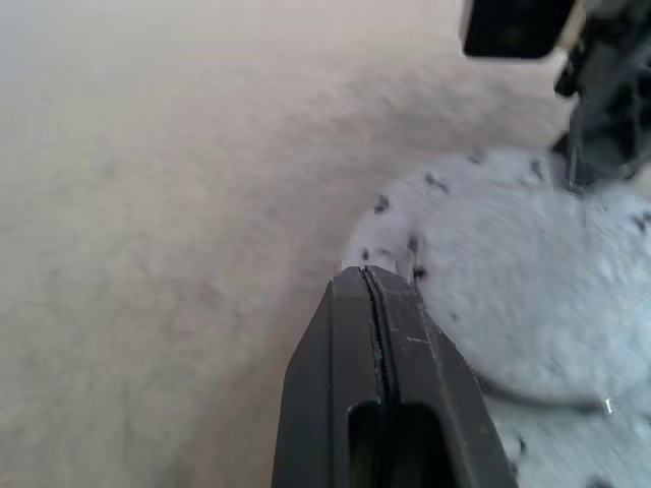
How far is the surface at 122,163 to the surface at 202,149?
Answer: 3.7 cm
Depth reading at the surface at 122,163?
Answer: 18.3 cm
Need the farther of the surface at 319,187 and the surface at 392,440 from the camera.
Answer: The surface at 319,187
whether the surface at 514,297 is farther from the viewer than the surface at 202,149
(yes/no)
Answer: No
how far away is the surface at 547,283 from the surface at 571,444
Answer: 3.5 cm
